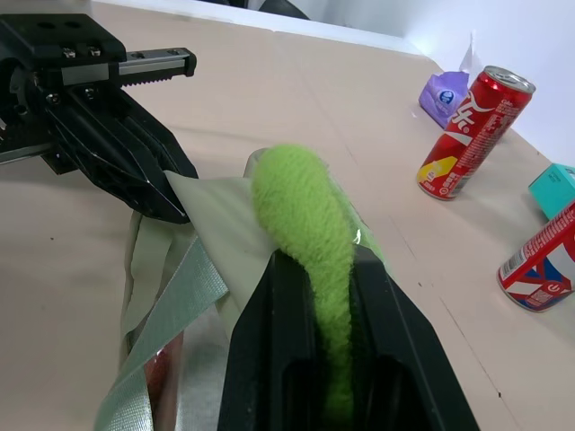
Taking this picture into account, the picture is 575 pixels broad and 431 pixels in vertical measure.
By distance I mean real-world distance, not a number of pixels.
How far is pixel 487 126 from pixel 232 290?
0.350m

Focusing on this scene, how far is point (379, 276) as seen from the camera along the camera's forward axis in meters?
0.071

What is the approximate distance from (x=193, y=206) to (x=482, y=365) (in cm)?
26.5

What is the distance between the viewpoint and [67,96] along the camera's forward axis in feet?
0.478

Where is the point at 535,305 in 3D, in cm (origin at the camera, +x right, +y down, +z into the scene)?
(22.7, 8.2, 31.7)

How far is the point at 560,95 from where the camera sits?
538 mm

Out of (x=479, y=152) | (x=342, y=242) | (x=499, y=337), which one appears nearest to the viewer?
(x=342, y=242)

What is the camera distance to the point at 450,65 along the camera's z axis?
732 mm

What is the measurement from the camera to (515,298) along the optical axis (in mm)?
324

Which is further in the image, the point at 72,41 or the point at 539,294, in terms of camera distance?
the point at 539,294

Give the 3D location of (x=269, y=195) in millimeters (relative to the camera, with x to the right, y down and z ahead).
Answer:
(-3, -4, 78)

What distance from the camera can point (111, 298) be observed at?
0.237m

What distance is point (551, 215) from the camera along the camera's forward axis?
394 mm

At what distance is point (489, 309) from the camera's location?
1.032ft

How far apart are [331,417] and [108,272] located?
226 millimetres

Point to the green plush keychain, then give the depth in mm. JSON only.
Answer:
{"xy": [305, 235], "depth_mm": 73}

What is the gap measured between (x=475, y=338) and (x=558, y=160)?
416mm

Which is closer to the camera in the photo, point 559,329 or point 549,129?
point 559,329
